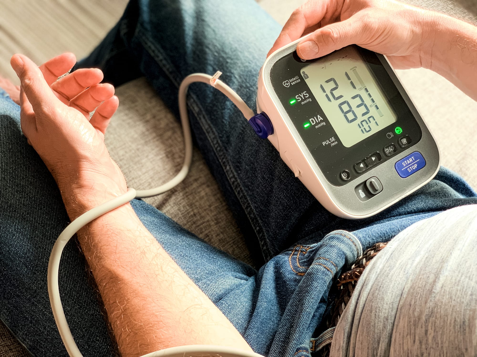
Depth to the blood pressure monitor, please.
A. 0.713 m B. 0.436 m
B.
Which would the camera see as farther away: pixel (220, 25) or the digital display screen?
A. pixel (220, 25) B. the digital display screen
A.
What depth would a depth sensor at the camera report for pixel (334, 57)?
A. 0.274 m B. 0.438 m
B.
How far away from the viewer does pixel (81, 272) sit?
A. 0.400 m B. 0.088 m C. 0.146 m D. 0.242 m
A.
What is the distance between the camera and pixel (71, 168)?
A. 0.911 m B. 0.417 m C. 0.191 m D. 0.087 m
B.
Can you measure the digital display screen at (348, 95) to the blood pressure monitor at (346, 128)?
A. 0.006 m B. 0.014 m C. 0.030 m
C.
